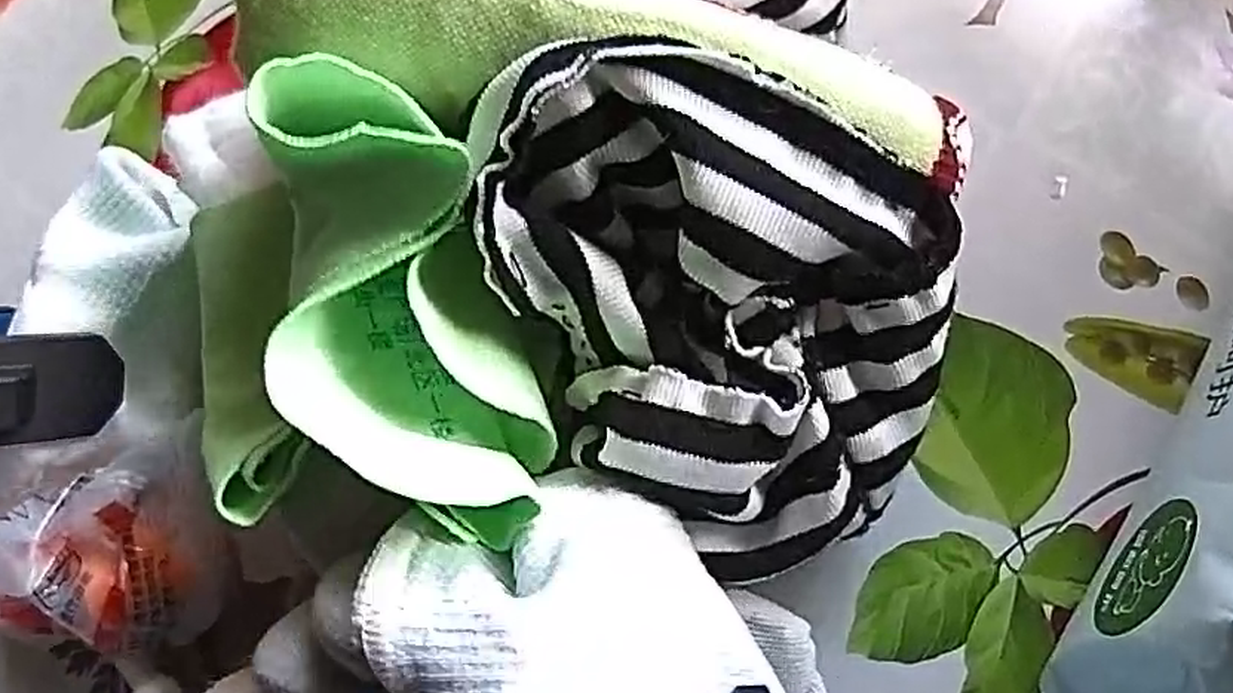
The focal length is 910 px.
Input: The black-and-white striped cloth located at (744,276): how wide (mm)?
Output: 56 millimetres
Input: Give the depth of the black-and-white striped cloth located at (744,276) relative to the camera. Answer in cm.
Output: 11.7 centimetres
